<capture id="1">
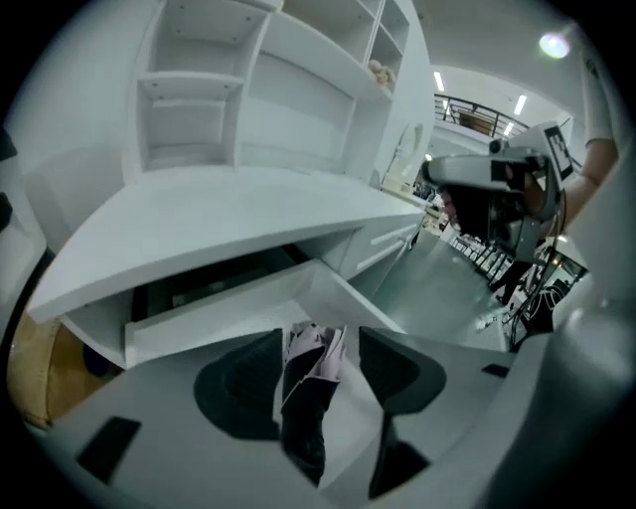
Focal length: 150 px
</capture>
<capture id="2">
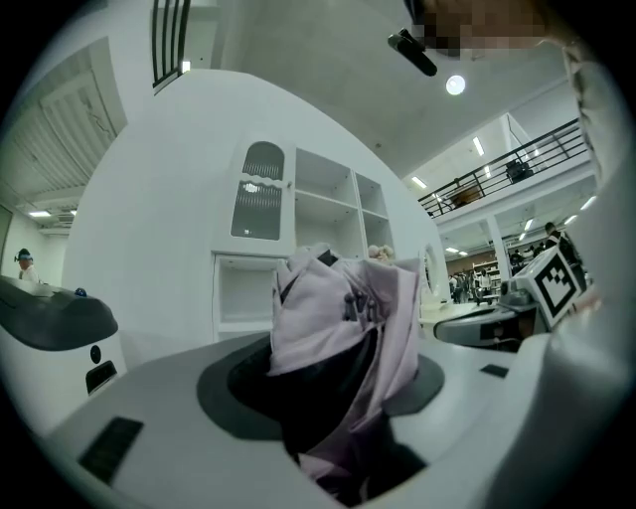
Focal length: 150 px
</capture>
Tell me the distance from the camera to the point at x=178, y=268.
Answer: 49.3 centimeters
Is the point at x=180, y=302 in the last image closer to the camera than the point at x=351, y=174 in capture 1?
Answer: yes
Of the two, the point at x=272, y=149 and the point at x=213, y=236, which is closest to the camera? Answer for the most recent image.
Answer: the point at x=213, y=236
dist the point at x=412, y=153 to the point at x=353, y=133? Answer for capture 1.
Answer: 96.6 centimeters
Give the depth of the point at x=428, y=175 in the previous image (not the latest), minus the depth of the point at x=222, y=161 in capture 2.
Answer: -55.1 centimeters
